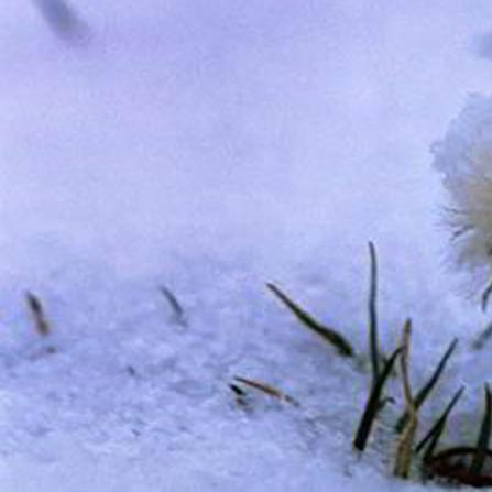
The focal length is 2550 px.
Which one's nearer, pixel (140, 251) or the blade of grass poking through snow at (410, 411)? The closer one is the blade of grass poking through snow at (410, 411).
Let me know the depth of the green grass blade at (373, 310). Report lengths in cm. About 30.0 cm.
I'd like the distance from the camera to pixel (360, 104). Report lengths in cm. Roughly 34.1 cm from the viewpoint.
